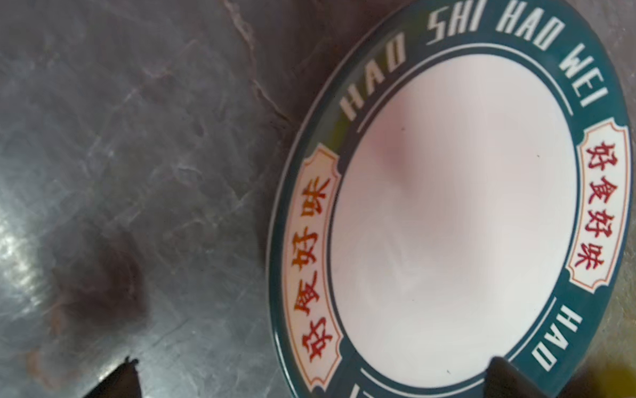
What's the distance from my viewpoint to point <279, 259>? about 0.109 meters
Please report the distance between the lens and point <349, 250>. about 0.135 meters
is the camera less than 0.1 meters away from point <374, 204> no
Measure how far point <111, 291> and the countertop located at <26, 78> are from each other. about 0.059 meters
How far away does the countertop located at <26, 78> sit from the point where this was shot? about 0.090 meters
What's the camera depth reading for point <550, 283>? about 0.186 meters
I'd like the distance from the camera to point <62, 84>. about 0.093 meters
